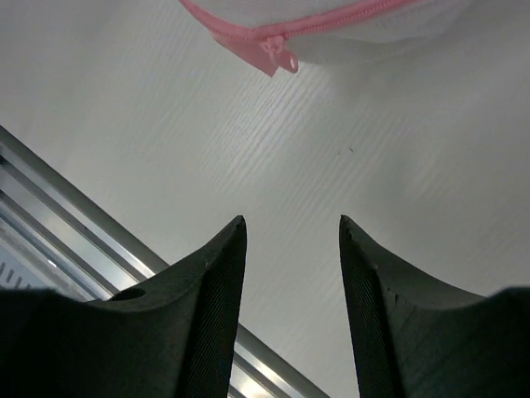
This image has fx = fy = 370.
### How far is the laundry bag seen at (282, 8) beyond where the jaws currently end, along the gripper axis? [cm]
Still 3.9 centimetres.

